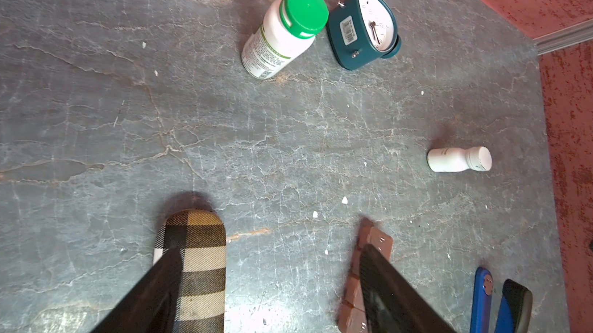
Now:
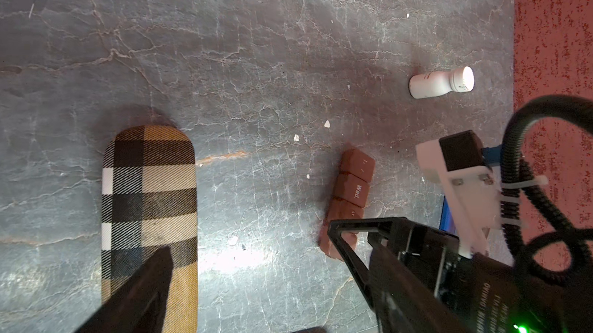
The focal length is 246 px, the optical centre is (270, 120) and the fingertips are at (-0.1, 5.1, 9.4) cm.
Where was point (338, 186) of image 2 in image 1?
[355, 262]
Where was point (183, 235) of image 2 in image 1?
[214, 312]
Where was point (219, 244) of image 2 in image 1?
[242, 318]
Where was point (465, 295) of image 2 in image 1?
out of view
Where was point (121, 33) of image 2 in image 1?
[175, 132]
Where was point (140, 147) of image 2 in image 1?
[184, 231]
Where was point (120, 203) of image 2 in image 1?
[165, 280]
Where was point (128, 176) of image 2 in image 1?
[173, 256]
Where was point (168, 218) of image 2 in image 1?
[202, 295]
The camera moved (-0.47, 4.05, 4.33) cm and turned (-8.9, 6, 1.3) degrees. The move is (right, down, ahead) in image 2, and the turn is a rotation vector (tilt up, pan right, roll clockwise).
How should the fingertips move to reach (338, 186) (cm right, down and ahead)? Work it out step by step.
In image 1: (355, 262)
Lens distortion: small, but non-square pixels can throw off triangulation
Depth by eye ≈ 28.7 cm
Right of the camera ≈ 7.9 cm
Down from the camera ≈ 7.2 cm
Offset = (right, down, depth) - fingertips = (7.9, 7.2, 28.7) - (-0.1, 5.1, 9.4) = (8.0, 2.1, 19.3) cm
Between the fingers? no
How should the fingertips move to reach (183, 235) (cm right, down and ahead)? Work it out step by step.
In image 1: (214, 312)
Lens distortion: small, but non-square pixels can throw off triangulation
Depth by eye ≈ 17.3 cm
Right of the camera ≈ -6.1 cm
Down from the camera ≈ 7.6 cm
Offset = (right, down, depth) - fingertips = (-6.1, 7.6, 17.3) - (-0.1, 5.1, 9.4) = (-6.0, 2.5, 7.9) cm
Between the fingers? no
